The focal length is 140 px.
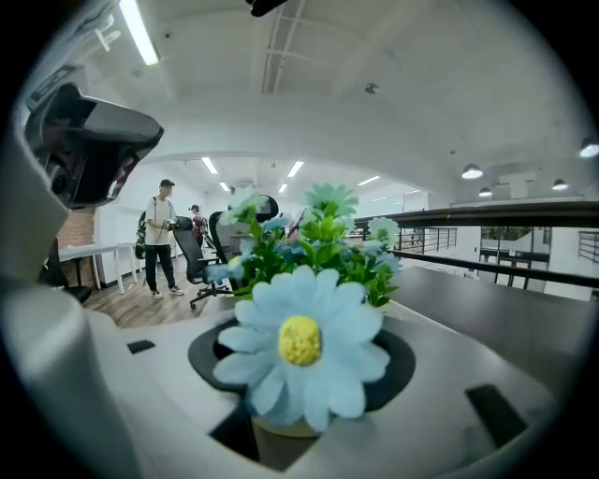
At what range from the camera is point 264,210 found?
2.837 ft

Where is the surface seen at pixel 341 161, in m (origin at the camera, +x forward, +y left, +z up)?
(2.386, -0.747, 1.392)

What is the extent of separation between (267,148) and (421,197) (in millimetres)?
5156

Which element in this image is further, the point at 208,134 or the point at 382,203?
the point at 382,203

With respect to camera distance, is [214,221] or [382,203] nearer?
[214,221]

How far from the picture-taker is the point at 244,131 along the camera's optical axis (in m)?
1.874

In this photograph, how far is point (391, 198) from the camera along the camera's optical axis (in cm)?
485.7

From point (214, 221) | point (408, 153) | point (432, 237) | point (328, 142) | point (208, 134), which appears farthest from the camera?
point (432, 237)

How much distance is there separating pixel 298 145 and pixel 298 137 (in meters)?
0.162

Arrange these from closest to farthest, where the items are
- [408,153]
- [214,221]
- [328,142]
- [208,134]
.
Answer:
[214,221] < [208,134] < [328,142] < [408,153]

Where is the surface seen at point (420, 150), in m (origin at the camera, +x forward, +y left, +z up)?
(2.927, -3.416, 2.465)

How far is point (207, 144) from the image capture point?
174.2cm

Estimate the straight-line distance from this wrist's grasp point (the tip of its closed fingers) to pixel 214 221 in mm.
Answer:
622

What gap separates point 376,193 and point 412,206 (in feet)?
5.043

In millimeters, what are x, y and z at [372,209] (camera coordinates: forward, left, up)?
(5427, -2941, 1135)

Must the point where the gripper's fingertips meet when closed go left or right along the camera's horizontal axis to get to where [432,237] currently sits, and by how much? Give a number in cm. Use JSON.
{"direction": "right", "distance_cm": 461.9}

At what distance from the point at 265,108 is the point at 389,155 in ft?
9.117

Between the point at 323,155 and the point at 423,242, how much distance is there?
167.67 inches

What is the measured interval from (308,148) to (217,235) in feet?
7.422

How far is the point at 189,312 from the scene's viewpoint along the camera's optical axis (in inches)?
53.87

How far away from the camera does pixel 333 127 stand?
224.1cm

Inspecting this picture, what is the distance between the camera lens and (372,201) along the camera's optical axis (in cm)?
545.0

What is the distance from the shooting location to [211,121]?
66.68 inches

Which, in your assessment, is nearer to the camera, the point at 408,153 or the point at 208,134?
the point at 208,134

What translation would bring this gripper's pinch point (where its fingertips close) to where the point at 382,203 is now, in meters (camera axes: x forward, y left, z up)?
(5.013, -3.261, 1.375)

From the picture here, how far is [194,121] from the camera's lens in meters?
1.603
